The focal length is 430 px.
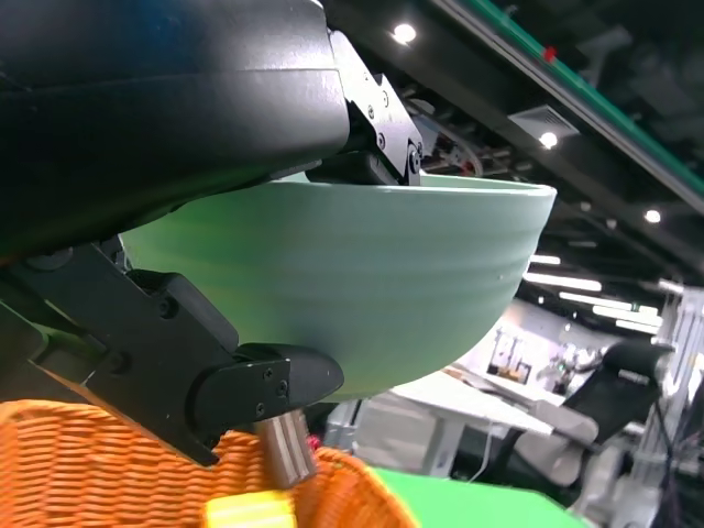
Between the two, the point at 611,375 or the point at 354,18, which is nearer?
the point at 611,375

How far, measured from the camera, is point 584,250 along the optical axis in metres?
4.913

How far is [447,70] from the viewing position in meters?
3.053

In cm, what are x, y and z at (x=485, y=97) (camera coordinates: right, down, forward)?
(92.8, -123.5, 318.0)

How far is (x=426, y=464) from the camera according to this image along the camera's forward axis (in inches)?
46.07

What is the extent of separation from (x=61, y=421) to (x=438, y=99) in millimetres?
3775

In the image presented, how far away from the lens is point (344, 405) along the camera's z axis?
0.930m

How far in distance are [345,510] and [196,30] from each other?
0.381 meters

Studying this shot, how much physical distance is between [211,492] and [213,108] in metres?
0.361

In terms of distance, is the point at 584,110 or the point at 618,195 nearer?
the point at 584,110

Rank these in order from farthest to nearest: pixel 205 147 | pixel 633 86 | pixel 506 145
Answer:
pixel 506 145 > pixel 633 86 > pixel 205 147

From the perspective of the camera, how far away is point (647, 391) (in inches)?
68.05

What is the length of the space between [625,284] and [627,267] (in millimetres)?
198

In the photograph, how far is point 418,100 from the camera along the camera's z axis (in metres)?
3.733

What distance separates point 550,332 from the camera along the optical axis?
4980 millimetres

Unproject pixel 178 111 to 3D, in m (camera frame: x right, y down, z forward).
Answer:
(-0.025, -0.022, 0.061)

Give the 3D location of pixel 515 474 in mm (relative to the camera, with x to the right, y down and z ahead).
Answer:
(540, 727, 1492)

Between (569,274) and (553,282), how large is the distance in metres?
0.187

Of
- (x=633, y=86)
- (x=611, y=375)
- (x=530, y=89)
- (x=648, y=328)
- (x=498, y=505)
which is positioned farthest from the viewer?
(x=648, y=328)

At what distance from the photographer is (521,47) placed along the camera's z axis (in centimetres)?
235.3

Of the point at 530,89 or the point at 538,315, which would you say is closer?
the point at 530,89

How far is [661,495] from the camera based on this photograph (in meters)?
2.011

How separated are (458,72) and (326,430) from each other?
2883mm
